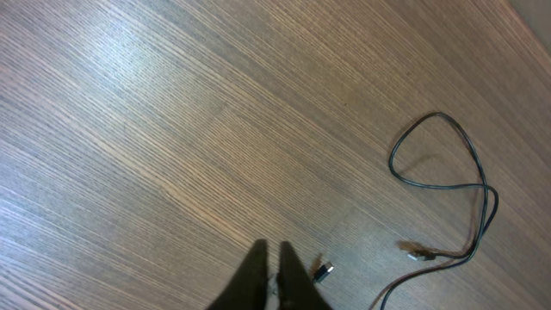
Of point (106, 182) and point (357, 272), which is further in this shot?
point (357, 272)

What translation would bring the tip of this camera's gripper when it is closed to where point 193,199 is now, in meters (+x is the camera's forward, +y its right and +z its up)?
(0.162, -0.075, -0.006)

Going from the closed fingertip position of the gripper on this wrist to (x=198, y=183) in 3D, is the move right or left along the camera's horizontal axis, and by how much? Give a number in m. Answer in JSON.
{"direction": "left", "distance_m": 0.071}

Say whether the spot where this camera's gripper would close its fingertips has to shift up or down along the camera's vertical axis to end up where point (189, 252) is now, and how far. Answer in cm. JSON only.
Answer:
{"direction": "down", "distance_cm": 5.7}

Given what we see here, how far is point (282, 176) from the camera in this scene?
273 millimetres

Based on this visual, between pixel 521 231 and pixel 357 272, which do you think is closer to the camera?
pixel 357 272

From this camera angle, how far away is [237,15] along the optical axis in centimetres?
25.0

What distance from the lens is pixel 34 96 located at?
0.224 m

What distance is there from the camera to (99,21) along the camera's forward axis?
228 millimetres

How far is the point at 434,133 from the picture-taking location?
1.000 feet

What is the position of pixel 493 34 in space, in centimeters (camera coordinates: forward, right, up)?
(30.9, 24.3, 13.5)

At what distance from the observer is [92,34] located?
8.98 inches

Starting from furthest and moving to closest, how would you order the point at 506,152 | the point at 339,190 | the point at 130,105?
the point at 506,152, the point at 339,190, the point at 130,105

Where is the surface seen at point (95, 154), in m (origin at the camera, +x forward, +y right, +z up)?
(0.237, -0.154, 0.001)

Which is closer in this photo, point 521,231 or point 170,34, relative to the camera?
point 170,34

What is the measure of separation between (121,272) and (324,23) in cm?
29.8

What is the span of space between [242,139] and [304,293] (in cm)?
21.0

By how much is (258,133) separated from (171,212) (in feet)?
0.352

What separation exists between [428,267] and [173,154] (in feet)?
1.003

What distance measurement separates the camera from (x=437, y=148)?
0.308 metres

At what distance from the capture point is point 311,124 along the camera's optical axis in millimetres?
275

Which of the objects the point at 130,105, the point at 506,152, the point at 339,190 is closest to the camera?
the point at 130,105

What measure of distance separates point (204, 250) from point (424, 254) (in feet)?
0.799

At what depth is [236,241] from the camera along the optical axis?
0.885 feet

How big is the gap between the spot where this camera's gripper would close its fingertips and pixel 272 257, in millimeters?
196

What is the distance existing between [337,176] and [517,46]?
0.261 m

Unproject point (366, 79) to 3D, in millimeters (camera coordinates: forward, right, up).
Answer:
(282, 91, 77)
